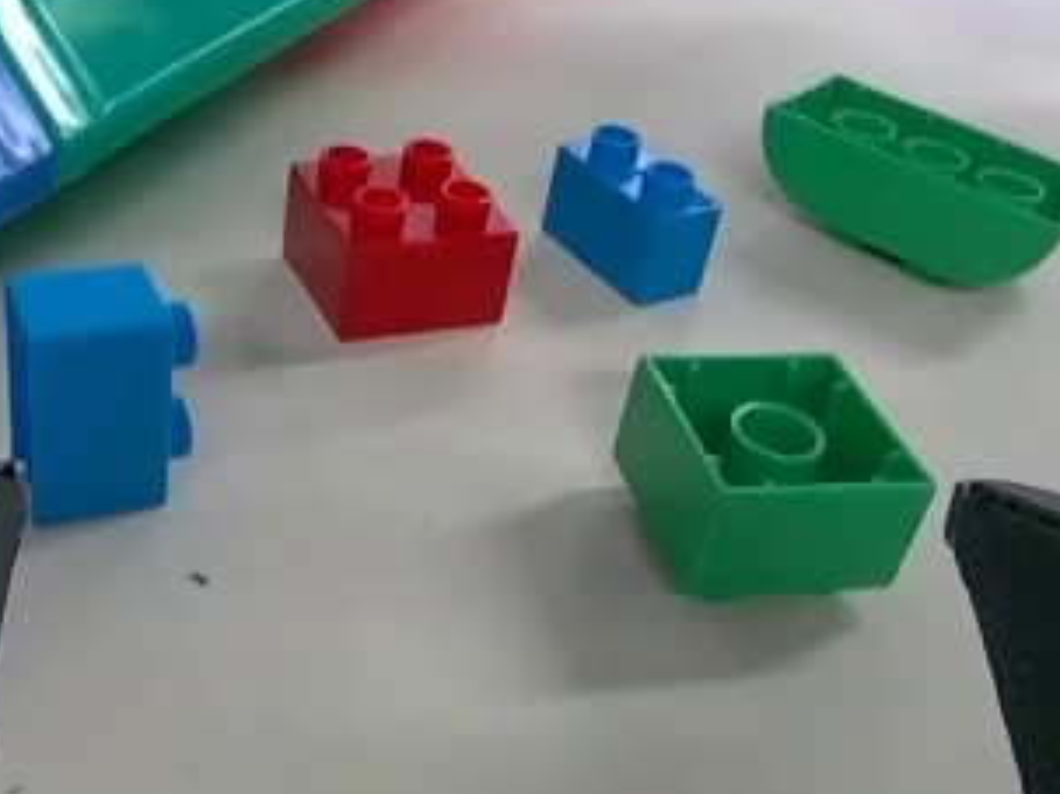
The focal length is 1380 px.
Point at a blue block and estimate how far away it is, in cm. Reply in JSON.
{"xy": [96, 337], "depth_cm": 18.1}
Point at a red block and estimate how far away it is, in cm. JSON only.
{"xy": [400, 243], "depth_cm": 23.4}
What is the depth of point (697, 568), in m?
0.190
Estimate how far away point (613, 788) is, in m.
0.168
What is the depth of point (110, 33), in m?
0.234
